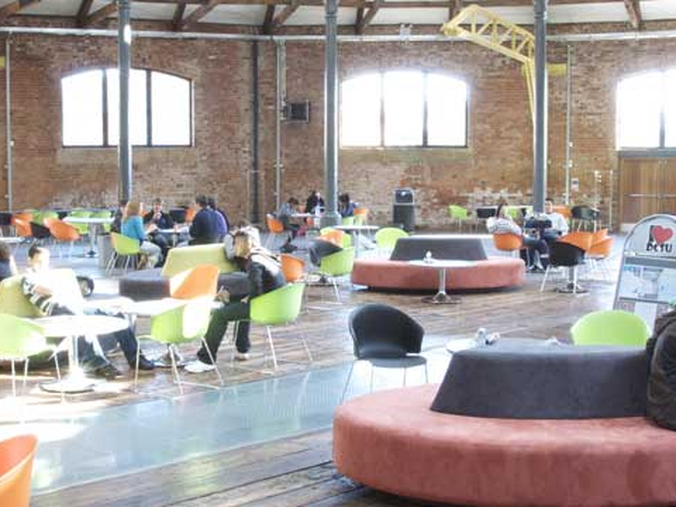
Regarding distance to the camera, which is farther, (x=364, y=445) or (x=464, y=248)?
(x=464, y=248)

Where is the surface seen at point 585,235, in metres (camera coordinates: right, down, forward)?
(2.80, -0.20, 14.32)

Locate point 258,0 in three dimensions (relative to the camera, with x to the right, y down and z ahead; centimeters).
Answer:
(-136, -432, 2132)

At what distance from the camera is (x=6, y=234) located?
21441 mm

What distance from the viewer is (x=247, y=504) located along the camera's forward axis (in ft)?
17.1

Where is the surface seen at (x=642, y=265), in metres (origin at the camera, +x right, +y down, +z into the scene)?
(2.16, 0.08, 8.95)

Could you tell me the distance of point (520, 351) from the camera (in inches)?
211

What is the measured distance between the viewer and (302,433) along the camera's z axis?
6.59m

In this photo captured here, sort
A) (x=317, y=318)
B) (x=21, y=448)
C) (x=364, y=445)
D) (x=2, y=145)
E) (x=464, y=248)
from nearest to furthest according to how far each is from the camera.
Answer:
(x=21, y=448) < (x=364, y=445) < (x=317, y=318) < (x=464, y=248) < (x=2, y=145)

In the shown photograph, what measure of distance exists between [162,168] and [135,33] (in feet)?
8.13

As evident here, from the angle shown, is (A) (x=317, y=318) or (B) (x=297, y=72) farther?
(B) (x=297, y=72)

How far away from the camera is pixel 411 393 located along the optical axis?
5.91m

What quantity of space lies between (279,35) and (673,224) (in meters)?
15.6

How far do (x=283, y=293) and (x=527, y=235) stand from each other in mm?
8246

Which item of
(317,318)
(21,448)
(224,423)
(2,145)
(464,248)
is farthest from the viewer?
(2,145)

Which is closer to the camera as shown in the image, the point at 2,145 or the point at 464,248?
the point at 464,248

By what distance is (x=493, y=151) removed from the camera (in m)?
23.7

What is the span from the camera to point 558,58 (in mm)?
23262

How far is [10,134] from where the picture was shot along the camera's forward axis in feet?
70.2

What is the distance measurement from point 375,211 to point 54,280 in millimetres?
16367

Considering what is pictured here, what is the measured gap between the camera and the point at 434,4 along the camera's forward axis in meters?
22.6

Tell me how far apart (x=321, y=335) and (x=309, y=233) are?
35.4 feet

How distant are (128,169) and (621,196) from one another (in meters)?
9.94
